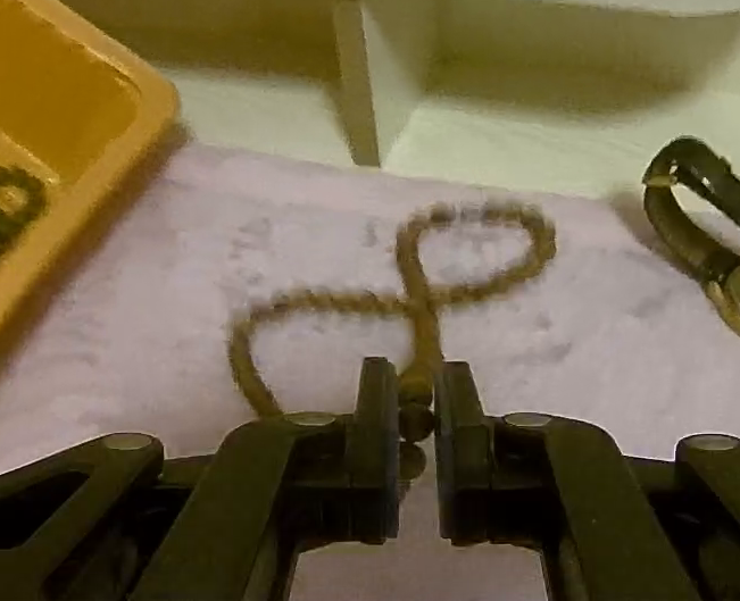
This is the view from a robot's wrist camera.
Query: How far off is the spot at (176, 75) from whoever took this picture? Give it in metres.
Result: 0.424 m
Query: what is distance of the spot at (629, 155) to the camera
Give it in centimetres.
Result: 34.0 cm
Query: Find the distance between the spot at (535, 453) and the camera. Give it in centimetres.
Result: 9.4 cm
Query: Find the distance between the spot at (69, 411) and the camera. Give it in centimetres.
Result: 27.0 cm
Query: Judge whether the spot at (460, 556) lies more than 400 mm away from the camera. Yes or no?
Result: no
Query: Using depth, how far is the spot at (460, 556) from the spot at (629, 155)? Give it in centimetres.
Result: 19.4 cm
